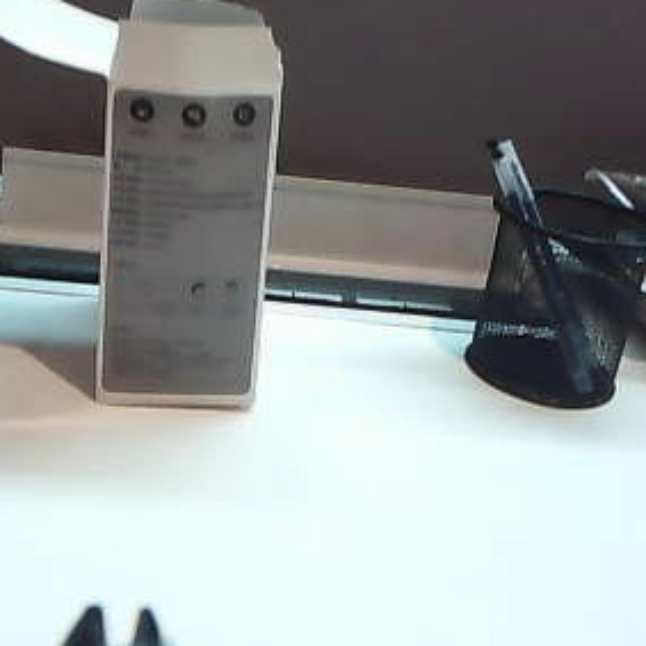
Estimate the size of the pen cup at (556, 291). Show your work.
True size ≈ 12.1 cm
Edge pixels: (523, 395), (586, 198)
Apparent size = √((586 - 523)² + (395 - 198)²) = 207 px
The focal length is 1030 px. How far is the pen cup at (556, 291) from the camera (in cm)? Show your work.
Distance = focal length · true size / apparent size = 1030 · 12.1 / 207 = 60.2 cm
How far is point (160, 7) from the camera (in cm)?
54.7
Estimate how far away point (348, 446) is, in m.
0.50
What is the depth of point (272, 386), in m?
0.55
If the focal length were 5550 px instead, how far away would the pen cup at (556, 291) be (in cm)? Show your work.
Distance = focal length · true size / apparent size = 5550 · 12.1 / 207 = 324.4 cm
